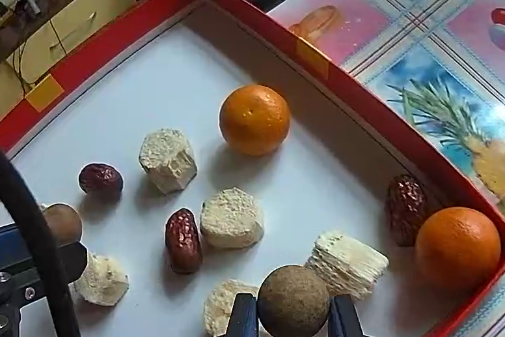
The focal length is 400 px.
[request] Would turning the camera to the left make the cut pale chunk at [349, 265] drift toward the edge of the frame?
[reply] yes
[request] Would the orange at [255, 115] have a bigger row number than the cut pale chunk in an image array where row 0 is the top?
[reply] no
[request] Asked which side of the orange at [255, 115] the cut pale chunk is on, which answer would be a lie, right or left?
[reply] left
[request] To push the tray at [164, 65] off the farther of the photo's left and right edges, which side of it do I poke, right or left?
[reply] left
